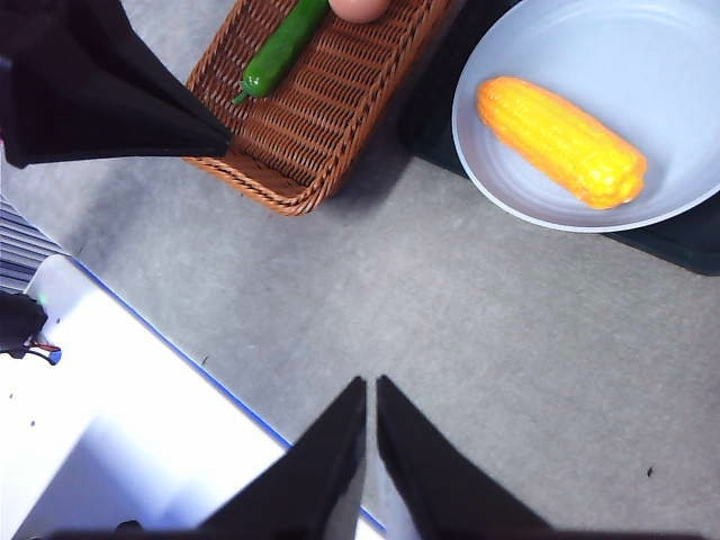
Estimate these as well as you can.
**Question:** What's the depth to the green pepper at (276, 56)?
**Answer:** 0.459 metres

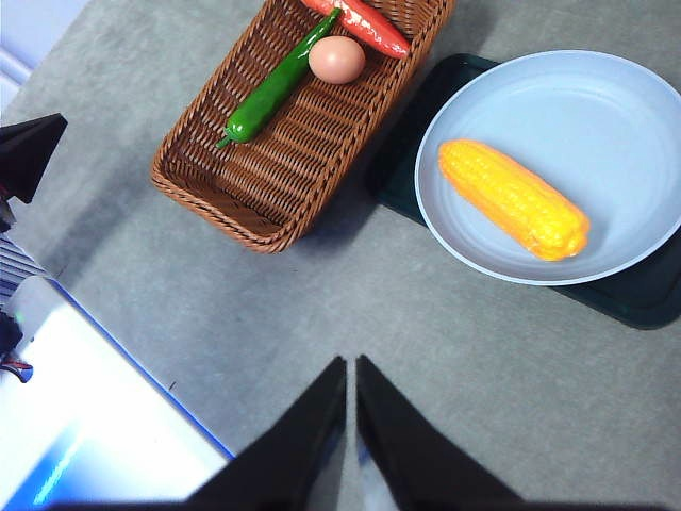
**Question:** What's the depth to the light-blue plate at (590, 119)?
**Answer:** 0.383 metres

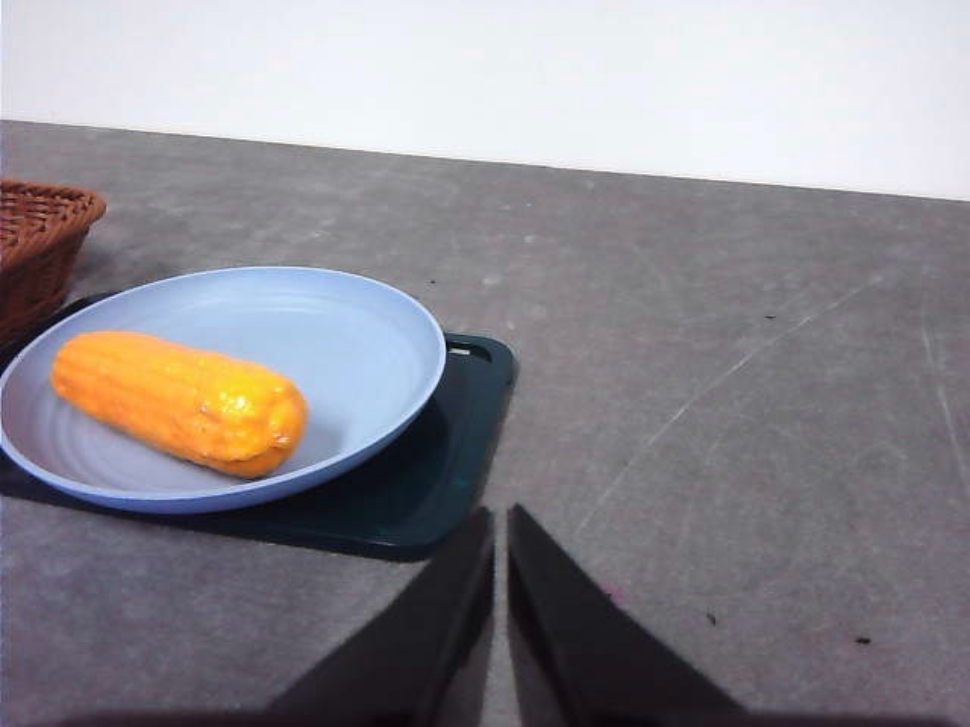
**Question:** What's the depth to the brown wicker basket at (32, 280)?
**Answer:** 0.383 metres

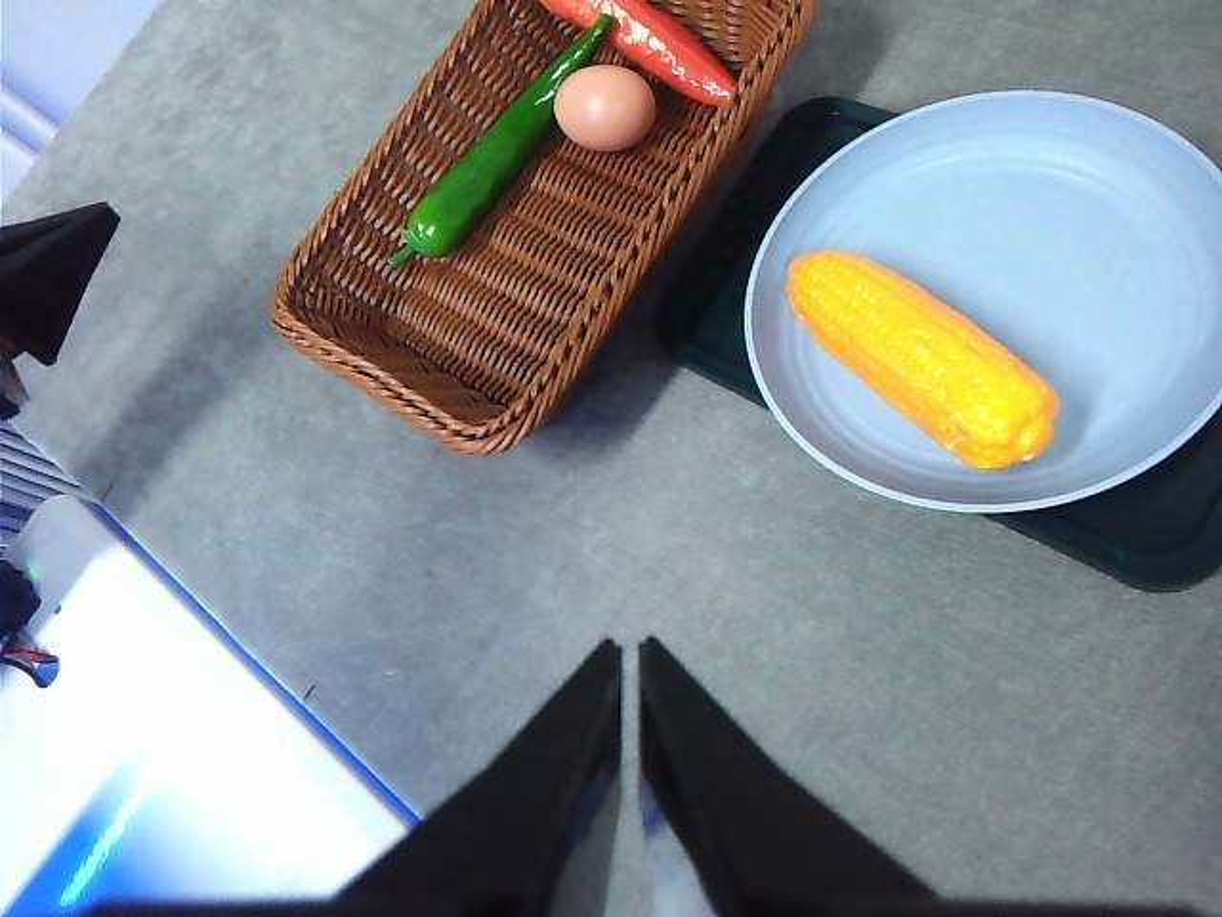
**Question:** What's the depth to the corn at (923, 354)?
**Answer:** 0.339 metres

